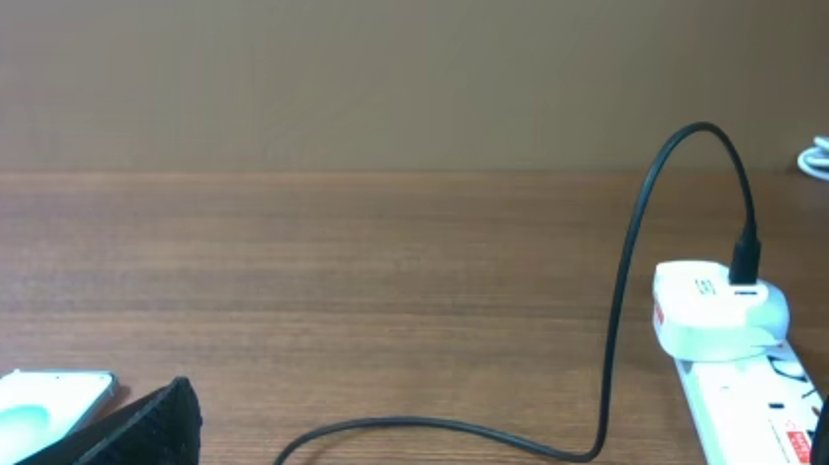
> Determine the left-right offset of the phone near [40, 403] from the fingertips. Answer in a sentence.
The lateral move that lines the hand up with the phone near [40, 403] is 25.5 cm left.
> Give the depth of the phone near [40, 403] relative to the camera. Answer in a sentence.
Relative to the camera, the phone near [40, 403] sits at a depth of 34.2 cm.
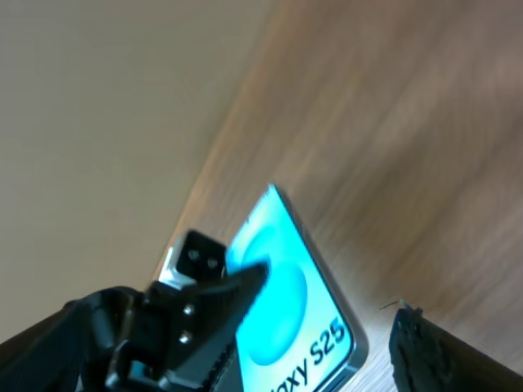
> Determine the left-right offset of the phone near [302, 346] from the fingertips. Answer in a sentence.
The lateral move that lines the hand up with the phone near [302, 346] is 2.6 cm right.
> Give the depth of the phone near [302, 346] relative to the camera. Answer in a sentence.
Relative to the camera, the phone near [302, 346] sits at a depth of 14.5 cm.
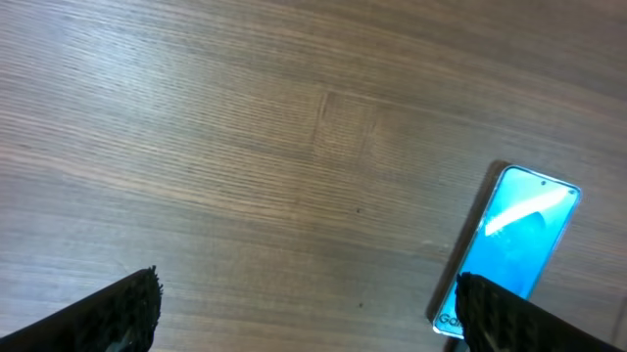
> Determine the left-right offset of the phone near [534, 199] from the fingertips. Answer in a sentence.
The lateral move that lines the hand up with the phone near [534, 199] is 17.0 cm right.
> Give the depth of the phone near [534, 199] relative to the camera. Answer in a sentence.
Relative to the camera, the phone near [534, 199] sits at a depth of 24.2 cm.
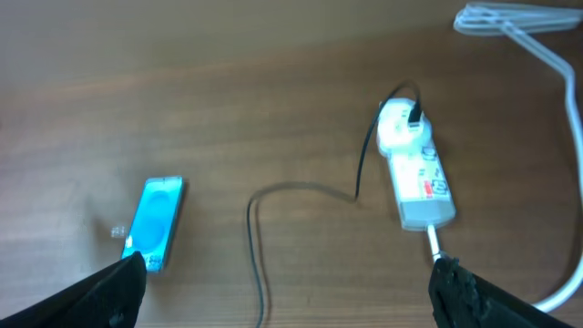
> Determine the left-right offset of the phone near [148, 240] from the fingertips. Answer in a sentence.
The lateral move that lines the hand up with the phone near [148, 240] is 20.5 cm left.
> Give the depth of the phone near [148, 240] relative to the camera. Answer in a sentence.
Relative to the camera, the phone near [148, 240] sits at a depth of 42.8 cm.
